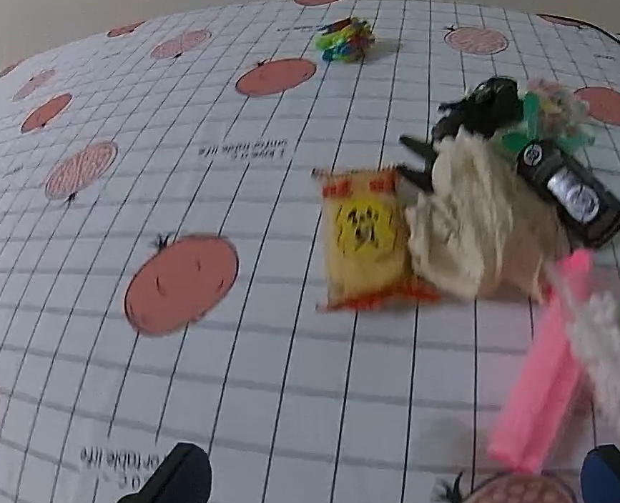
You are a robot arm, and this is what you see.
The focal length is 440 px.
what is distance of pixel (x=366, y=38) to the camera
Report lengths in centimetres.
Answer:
33.1 cm, roughly.
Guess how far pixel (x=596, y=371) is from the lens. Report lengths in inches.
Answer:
5.0 in or so.
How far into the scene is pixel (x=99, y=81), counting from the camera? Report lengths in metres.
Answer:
Somewhere near 0.420 m.
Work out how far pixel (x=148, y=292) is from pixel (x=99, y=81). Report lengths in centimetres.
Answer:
Roughly 32.3 cm.
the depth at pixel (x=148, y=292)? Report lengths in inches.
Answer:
Its depth is about 8.9 in.
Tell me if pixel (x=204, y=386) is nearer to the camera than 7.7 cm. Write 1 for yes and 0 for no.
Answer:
0
